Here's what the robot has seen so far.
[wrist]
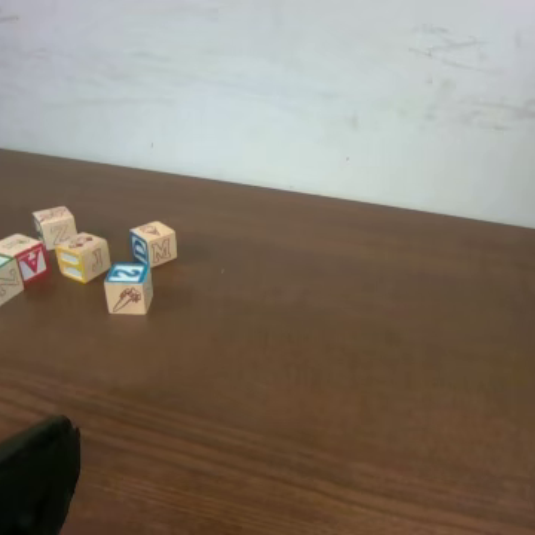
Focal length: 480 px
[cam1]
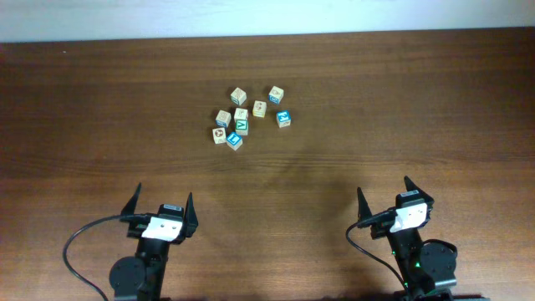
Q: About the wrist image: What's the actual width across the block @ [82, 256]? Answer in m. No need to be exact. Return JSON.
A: {"value_m": 0.05}
